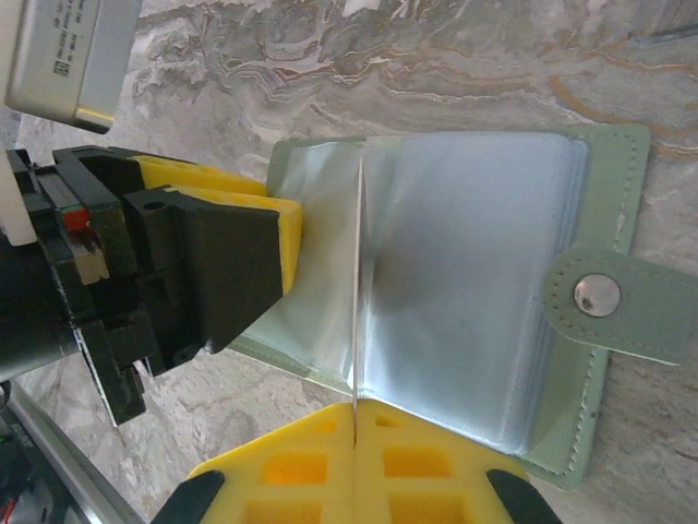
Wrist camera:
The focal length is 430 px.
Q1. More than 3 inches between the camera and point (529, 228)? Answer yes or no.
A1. yes

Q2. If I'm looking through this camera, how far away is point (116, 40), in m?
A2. Its depth is about 0.120 meters.

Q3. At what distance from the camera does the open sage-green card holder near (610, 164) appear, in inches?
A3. That's 4.9 inches.

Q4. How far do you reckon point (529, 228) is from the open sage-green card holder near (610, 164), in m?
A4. That's roughly 0.029 meters.

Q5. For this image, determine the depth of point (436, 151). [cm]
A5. I'd estimate 15.5 centimeters.

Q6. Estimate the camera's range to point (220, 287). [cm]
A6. I'd say 14.6 centimeters.

